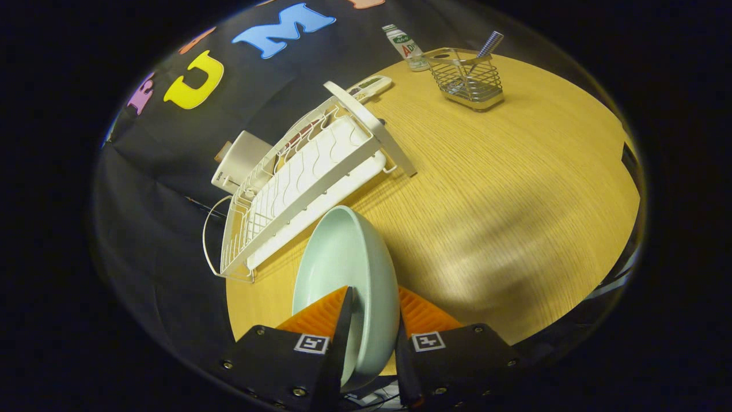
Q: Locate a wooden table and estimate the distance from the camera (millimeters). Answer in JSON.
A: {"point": [516, 200], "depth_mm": 129}
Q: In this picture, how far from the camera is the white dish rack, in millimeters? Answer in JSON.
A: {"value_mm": 363}
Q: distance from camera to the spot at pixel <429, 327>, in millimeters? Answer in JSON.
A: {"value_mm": 73}
